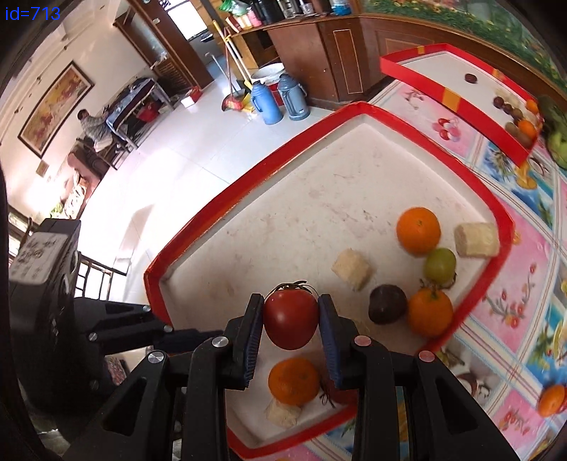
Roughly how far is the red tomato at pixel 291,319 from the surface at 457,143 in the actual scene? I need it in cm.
~26.4 cm.

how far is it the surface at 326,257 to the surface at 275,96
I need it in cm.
~161.9 cm.

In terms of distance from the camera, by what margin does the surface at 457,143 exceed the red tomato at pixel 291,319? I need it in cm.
~7.6 cm.

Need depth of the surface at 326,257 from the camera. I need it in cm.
~17.3 cm.

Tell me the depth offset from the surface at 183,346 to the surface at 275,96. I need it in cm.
~121.3 cm.

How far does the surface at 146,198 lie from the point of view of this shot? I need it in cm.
~172.4 cm.

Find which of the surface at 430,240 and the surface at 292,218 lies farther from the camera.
The surface at 292,218.

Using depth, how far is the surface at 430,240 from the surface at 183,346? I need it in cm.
~19.5 cm.

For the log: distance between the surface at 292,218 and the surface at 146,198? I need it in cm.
~208.9 cm.

